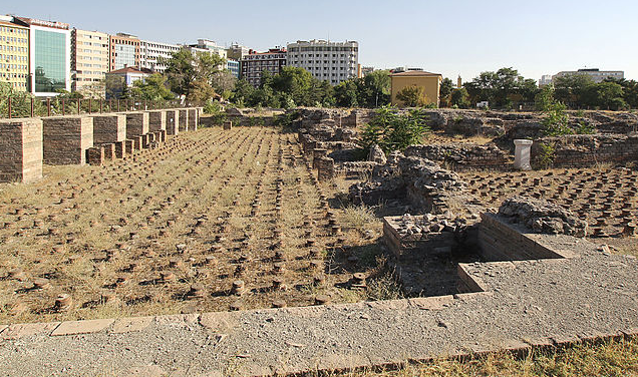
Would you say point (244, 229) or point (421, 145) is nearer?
point (244, 229)

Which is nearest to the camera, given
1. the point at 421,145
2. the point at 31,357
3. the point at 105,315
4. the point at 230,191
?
the point at 31,357

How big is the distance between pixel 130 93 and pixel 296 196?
58.3 m

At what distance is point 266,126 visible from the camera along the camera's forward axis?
3495cm

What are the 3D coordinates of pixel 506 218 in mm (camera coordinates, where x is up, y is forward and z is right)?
(-378, 6238, 2394)

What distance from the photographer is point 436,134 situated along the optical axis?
83.2ft

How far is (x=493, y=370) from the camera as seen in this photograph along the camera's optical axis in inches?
123

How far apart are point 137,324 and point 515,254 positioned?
164 inches

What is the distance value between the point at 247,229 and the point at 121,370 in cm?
483

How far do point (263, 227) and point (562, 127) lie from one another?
13.1 metres

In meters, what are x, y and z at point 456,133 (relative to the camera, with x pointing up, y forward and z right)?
(2.89, 25.89, 7.29)

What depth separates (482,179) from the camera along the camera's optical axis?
12.6 metres

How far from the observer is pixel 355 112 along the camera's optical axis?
110 feet

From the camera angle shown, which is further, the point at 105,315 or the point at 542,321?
the point at 105,315

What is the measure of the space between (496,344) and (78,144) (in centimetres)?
1458

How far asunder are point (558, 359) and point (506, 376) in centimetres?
46

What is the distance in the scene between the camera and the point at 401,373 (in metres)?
3.11

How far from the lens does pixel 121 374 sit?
3081mm

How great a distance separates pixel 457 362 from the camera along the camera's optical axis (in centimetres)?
321

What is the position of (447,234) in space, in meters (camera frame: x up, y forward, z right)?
(-0.60, 6.48, 1.70)

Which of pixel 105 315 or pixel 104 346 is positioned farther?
pixel 105 315

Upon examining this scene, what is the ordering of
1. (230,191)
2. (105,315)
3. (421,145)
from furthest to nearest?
(421,145)
(230,191)
(105,315)

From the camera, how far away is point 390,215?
9.16m
